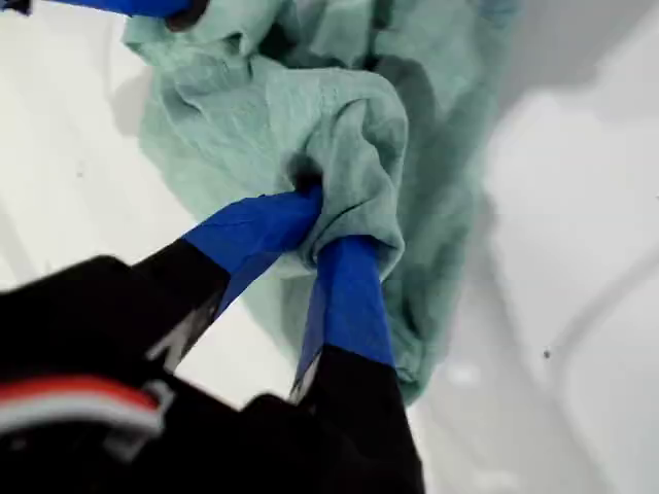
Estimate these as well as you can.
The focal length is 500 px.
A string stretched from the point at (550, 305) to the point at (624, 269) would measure 31 millimetres.
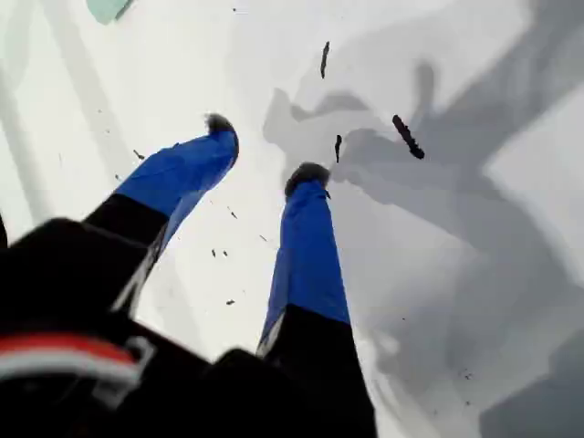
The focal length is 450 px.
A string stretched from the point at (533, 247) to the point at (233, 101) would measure 130 millimetres.
